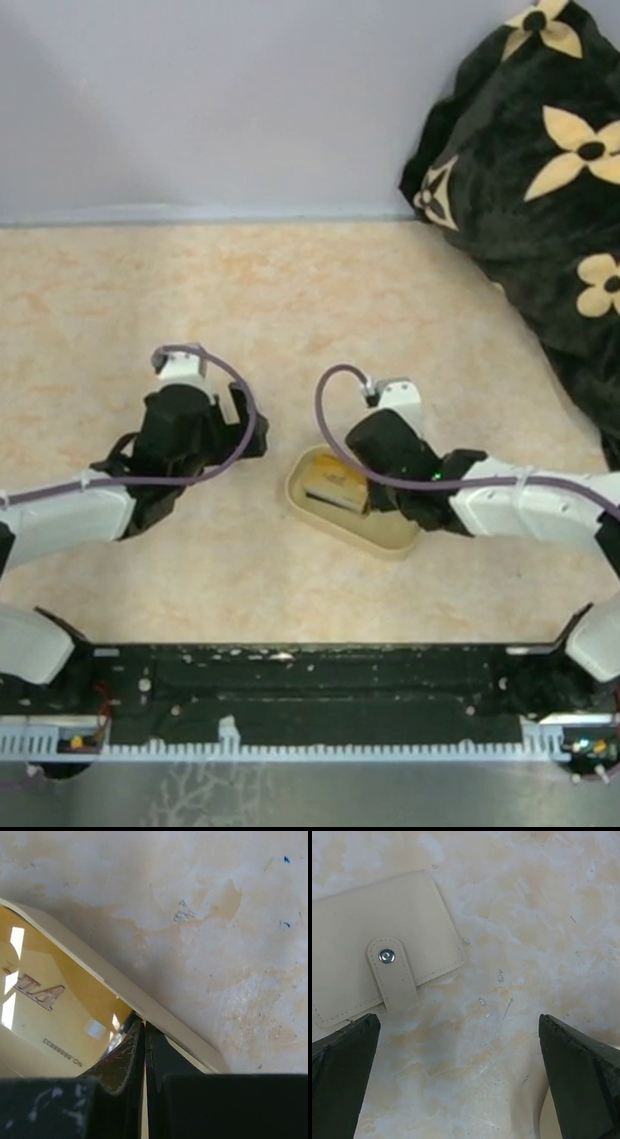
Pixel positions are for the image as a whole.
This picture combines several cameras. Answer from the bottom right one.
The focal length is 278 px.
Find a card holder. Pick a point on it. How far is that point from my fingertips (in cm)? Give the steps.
Where the fingertips would meet: at (457, 1021), depth ≈ 14.9 cm
Card holder: at (341, 937), depth ≈ 16.7 cm
Forward = object depth − fingertip depth = 16.7 − 14.9 = 1.8 cm
Right of the fingertips ≈ -7.0 cm
Down from the fingertips ≈ -4.8 cm
Distance = √(forward² + right² + down²) = √(1.8² + (-7.0)² + (-4.8)²) = 8.7 cm
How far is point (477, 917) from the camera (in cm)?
21.7
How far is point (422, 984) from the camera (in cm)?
18.2
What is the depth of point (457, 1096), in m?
0.20
